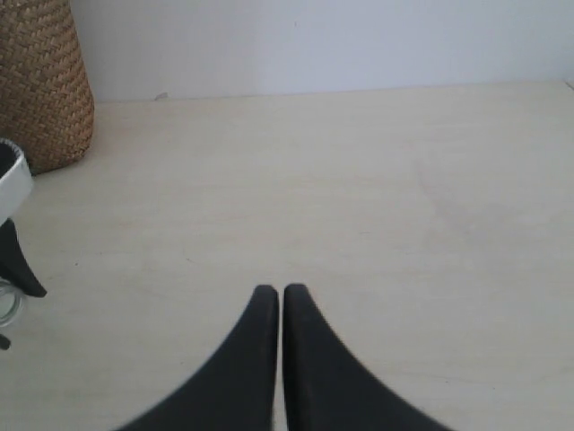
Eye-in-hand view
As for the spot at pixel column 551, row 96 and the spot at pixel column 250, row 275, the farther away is the spot at pixel column 551, row 96.
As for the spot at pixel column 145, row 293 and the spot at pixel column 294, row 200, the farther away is the spot at pixel column 294, row 200.
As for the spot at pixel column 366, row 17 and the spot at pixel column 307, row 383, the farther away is the spot at pixel column 366, row 17.
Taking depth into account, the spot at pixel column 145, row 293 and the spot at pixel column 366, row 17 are forty-five centimetres apart.
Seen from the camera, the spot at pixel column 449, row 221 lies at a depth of forty centimetres.
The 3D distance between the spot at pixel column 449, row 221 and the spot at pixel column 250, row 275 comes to nineteen centimetres.
